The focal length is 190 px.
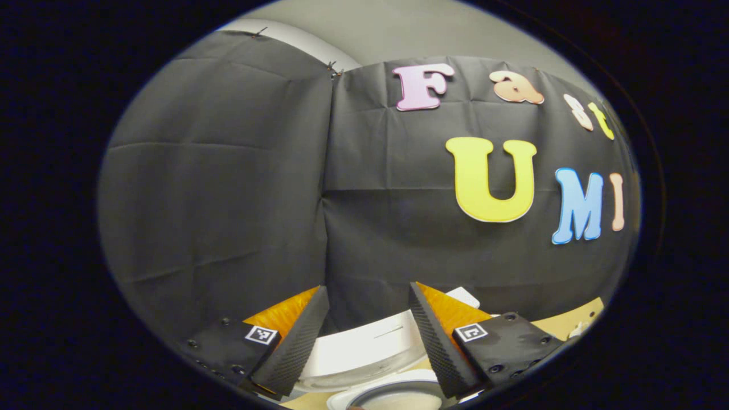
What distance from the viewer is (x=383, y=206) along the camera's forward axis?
0.666 m

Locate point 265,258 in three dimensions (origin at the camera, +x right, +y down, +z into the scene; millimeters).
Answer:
(-358, 207, 558)

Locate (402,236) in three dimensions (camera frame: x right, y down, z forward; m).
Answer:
(0.129, 0.115, 0.627)

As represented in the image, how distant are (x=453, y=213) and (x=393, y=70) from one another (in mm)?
847

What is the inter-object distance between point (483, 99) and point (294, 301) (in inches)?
34.73

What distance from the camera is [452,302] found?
104mm

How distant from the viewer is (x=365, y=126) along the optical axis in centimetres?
73.2

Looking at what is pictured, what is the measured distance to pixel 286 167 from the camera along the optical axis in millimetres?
633

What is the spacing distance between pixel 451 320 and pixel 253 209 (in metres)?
0.624

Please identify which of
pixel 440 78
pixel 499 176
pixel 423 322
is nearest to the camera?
pixel 423 322

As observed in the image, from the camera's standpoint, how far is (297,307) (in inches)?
4.20

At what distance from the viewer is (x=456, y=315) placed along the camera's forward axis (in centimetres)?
8.5

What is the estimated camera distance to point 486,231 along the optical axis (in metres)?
0.506

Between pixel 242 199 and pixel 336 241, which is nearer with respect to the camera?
pixel 242 199

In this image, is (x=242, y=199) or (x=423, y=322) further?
(x=242, y=199)

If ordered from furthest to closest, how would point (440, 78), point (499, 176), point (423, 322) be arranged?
1. point (440, 78)
2. point (499, 176)
3. point (423, 322)

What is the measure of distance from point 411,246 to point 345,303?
427 millimetres

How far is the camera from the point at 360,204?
708 mm

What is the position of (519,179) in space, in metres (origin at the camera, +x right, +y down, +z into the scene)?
(0.521, -0.109, 0.449)

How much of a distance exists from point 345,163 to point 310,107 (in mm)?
362

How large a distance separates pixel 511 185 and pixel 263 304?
1.019m

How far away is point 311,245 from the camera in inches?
28.71

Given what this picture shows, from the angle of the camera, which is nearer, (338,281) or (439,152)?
(439,152)
